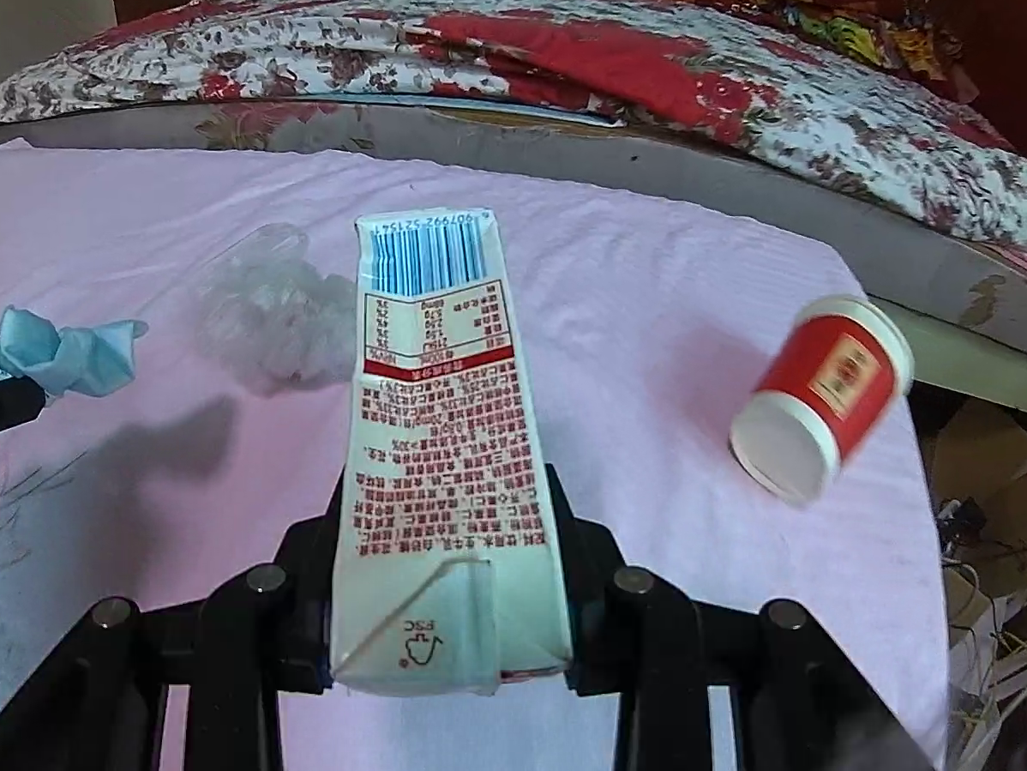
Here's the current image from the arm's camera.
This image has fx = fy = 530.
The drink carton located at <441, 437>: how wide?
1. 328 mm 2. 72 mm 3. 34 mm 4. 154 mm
3
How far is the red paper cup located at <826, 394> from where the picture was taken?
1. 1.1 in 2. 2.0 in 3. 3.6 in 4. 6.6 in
4
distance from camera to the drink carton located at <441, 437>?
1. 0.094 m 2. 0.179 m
1
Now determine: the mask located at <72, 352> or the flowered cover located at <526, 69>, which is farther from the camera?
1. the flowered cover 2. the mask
1
